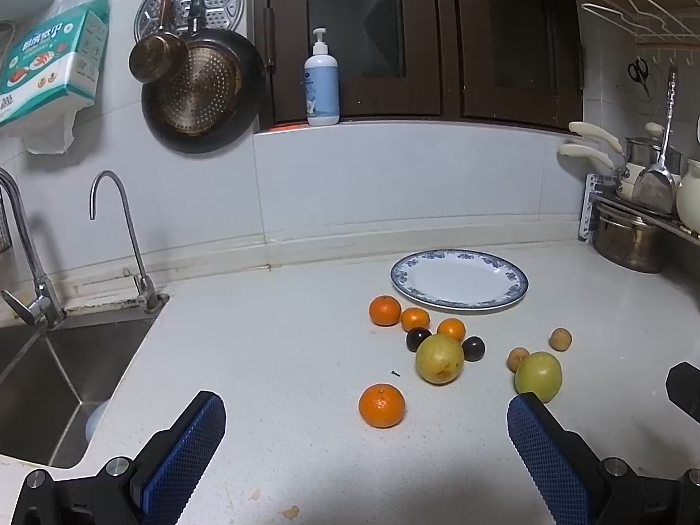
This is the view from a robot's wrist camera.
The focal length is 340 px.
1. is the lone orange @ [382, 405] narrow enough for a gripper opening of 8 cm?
Yes.
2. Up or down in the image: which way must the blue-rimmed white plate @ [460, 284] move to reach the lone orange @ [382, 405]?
down
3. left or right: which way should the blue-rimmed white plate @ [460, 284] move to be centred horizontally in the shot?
left
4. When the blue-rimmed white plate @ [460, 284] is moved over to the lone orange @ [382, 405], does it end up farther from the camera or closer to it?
closer
